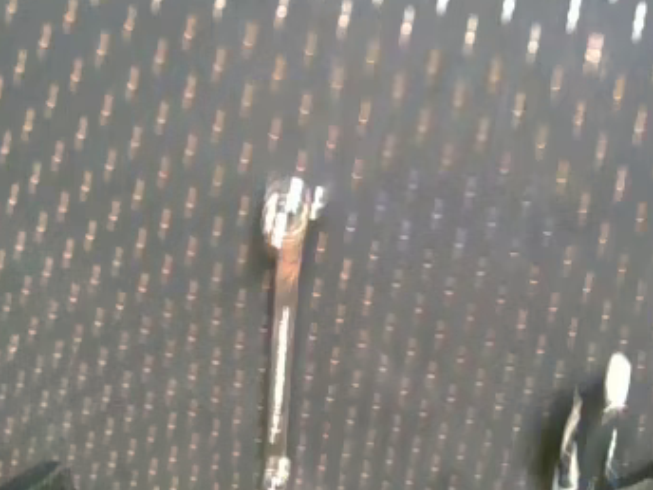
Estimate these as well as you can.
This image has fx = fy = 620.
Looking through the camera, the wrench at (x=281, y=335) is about 31.5 centimeters away.
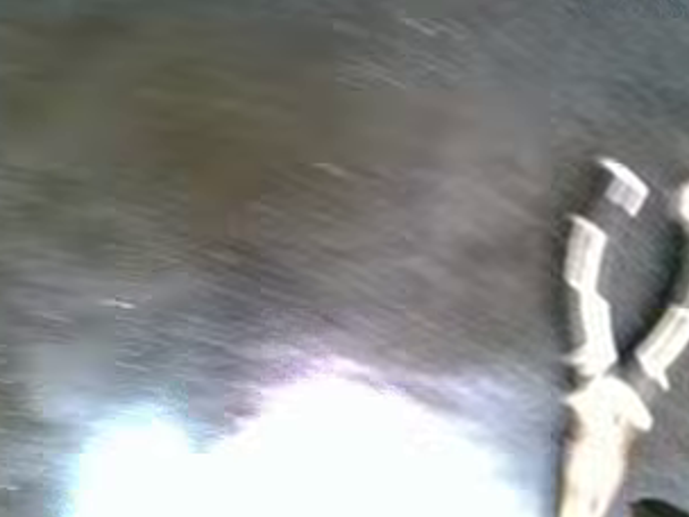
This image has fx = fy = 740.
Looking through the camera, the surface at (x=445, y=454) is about 30.7 centimeters away.
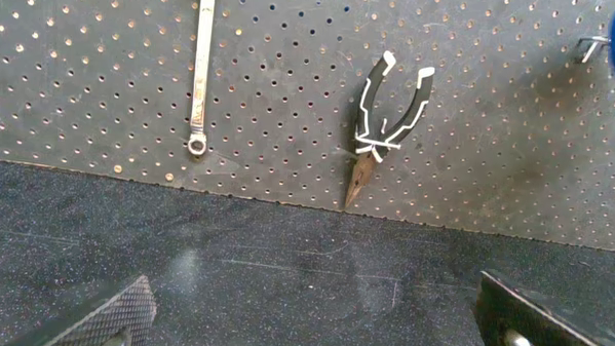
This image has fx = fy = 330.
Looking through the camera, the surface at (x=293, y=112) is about 33.3 centimeters away.
